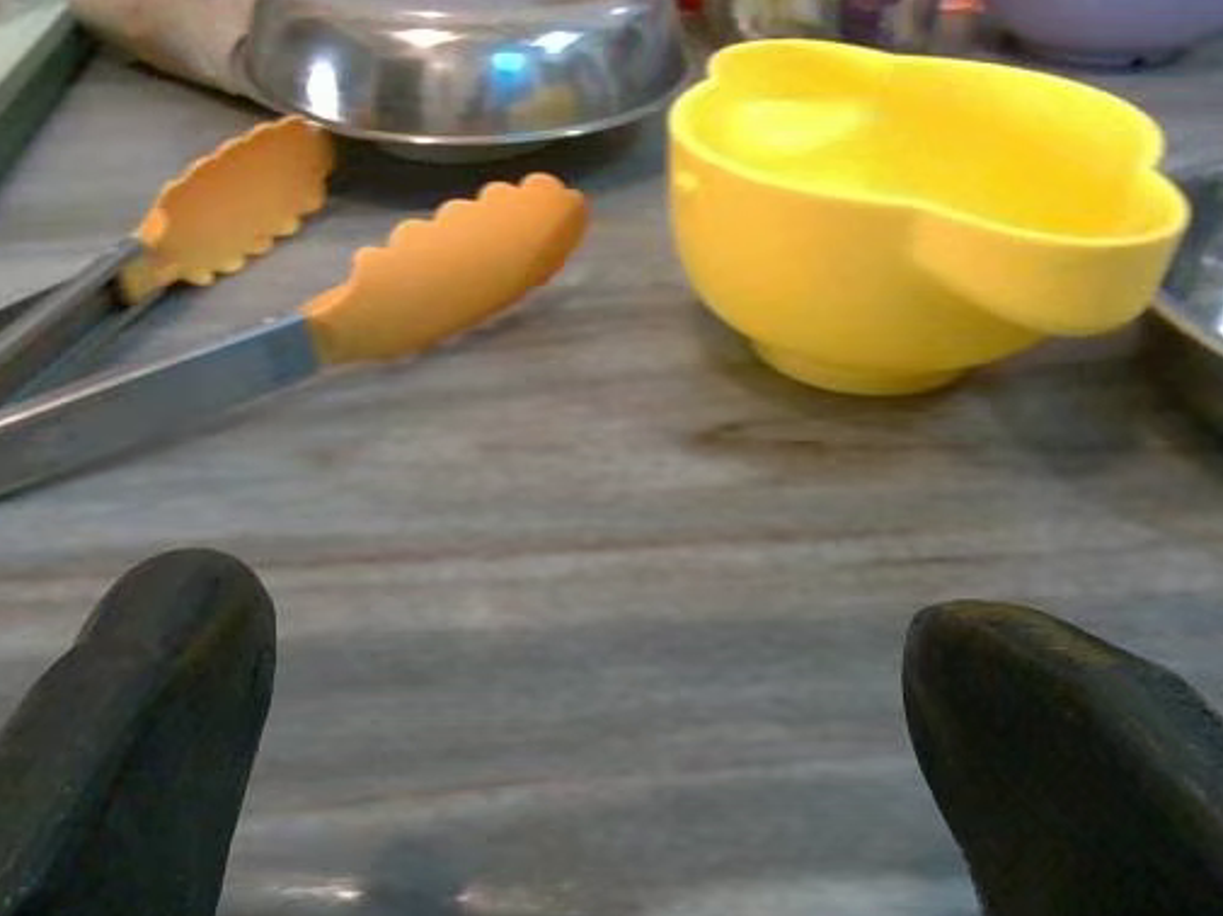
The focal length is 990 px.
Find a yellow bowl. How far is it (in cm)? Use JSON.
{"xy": [894, 219], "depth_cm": 18.9}
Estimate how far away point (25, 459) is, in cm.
21.4
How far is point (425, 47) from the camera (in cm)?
31.3
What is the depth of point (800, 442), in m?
0.225
